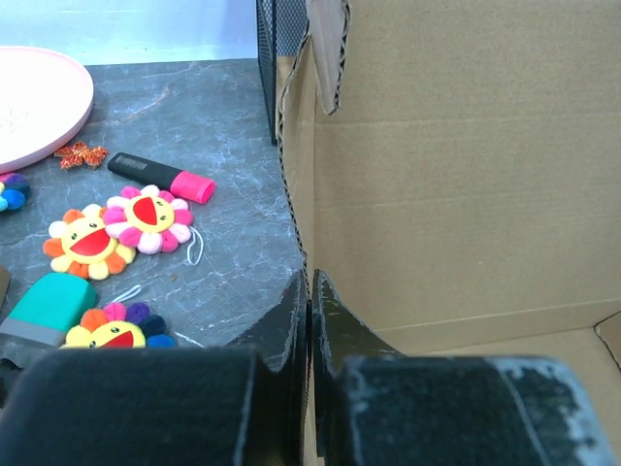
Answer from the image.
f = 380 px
Prompt: how far away is the surface at (x=579, y=131) from the camera in this shot
(in m) No need to be exact.
Response: 0.17 m.

Prompt: In terms of distance from the camera, by what margin does the surface at (x=327, y=343) exceed the surface at (x=123, y=372), in m? No need to be exact.
Response: 0.05 m.

Prompt: How far away does the surface at (x=169, y=297) sit from the point where this was shot, in m? No need to be exact.
Response: 0.30 m.

Prompt: Which of these is closer to the viewer: the surface at (x=23, y=49) or the surface at (x=57, y=277)?
Response: The surface at (x=57, y=277).

Prompt: Please tell me the depth of the surface at (x=197, y=164) as seen from the camera. (in m) No need to be exact.
Response: 0.39 m.

Prompt: distance the surface at (x=23, y=49) and the surface at (x=169, y=297)
(in m) No need to be exact.
Response: 0.36 m.

Prompt: Using depth, how far is the surface at (x=579, y=131) from the surface at (x=197, y=164), in m? No need to be exact.
Response: 0.32 m.

